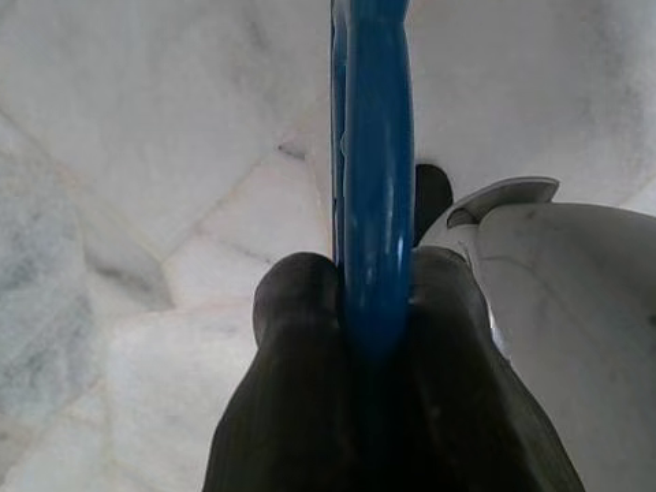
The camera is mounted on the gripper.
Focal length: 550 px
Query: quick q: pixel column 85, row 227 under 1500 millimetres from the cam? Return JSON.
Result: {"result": true}
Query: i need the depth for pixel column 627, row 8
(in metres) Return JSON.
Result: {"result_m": 0.562}
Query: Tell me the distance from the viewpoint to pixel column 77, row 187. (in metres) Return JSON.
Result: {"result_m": 0.631}
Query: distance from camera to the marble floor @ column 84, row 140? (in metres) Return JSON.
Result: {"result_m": 0.622}
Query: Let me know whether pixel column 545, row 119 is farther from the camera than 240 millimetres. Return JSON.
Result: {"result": true}
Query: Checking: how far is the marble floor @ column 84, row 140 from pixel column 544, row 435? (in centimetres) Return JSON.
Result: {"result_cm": 65.2}
